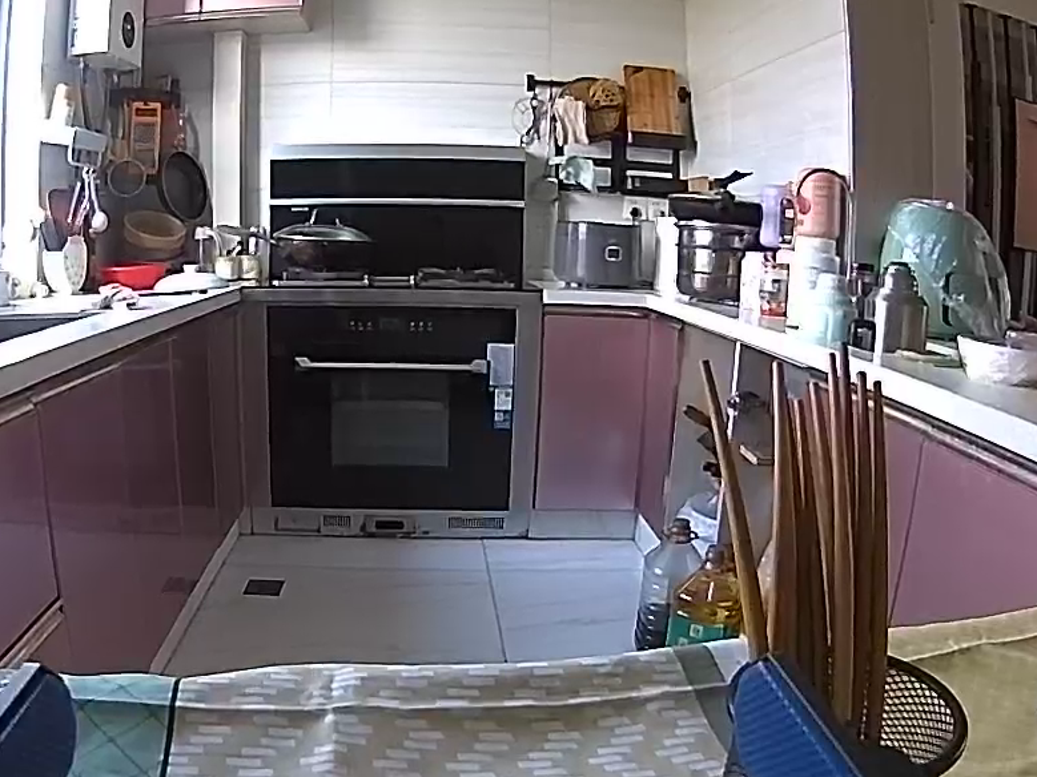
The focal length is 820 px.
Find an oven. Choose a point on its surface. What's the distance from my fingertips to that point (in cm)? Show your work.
Where the fingertips would meet: at (402, 647), depth ≈ 13.1 cm
Oven: at (394, 409), depth ≈ 252.8 cm
Forward = object depth - fingertip depth = 252.8 - 13.1 = 239.7 cm
Right of the fingertips ≈ -2.7 cm
Down from the fingertips ≈ -11.0 cm
Straight-line distance = √(forward² + right² + down²) = √(239.7² + (-2.7)² + (-11.0)²) = 240.0 cm
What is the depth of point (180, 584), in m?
1.88
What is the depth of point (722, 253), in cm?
210.3
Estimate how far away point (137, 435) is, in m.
1.60
